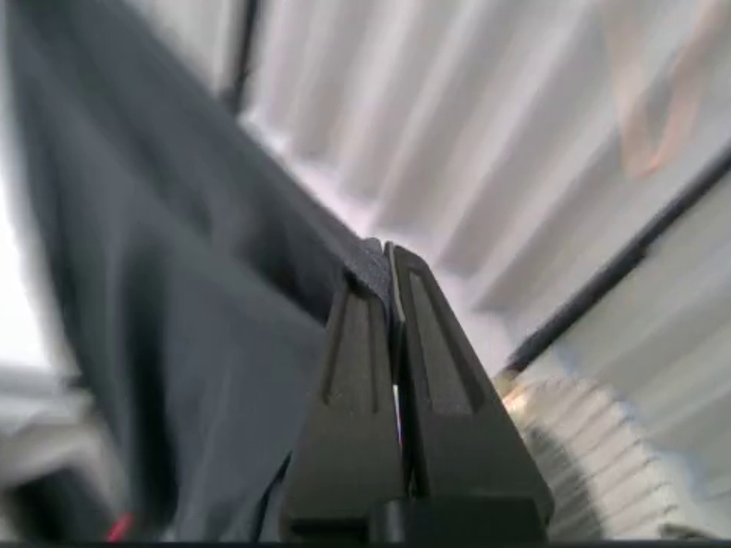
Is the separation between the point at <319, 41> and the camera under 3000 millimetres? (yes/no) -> yes
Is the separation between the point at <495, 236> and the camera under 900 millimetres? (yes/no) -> no
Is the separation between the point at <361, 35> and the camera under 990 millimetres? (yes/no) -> no
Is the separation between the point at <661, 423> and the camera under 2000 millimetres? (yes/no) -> yes
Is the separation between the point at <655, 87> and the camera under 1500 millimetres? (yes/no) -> yes
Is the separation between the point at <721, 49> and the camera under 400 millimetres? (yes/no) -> no
